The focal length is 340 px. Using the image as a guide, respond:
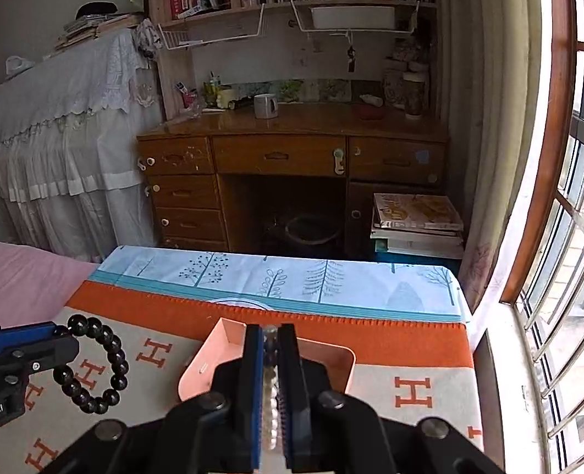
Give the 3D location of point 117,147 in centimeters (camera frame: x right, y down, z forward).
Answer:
(-74.3, -39.3, 127.6)

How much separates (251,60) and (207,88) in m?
0.257

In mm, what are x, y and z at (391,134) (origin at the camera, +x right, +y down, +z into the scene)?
(327, -334, 1027)

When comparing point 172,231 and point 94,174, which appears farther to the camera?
point 172,231

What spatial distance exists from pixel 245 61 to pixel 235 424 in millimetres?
1692

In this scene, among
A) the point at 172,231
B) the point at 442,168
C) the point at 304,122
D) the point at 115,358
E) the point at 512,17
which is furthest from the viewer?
the point at 172,231

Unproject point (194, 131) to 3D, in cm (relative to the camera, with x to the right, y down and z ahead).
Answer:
(-36.1, -40.1, 118.9)

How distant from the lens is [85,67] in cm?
120.7

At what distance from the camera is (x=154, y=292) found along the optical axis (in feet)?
1.756

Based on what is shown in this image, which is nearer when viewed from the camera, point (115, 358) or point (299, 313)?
point (115, 358)

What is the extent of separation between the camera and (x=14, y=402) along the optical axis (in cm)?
9.6

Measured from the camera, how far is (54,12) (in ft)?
4.088

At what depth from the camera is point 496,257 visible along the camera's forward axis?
0.653 meters

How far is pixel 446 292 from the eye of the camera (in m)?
0.496

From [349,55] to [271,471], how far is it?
125.6 cm

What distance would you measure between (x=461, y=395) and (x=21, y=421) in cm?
58.6

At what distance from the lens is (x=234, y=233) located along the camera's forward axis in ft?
4.759

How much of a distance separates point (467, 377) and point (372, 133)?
0.852 meters

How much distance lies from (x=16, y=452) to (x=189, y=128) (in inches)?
47.98

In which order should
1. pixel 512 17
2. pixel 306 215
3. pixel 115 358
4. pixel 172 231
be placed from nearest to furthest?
pixel 115 358 → pixel 512 17 → pixel 172 231 → pixel 306 215

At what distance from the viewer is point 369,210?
1.173m

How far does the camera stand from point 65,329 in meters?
0.179

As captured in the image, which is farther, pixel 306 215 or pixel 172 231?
pixel 306 215
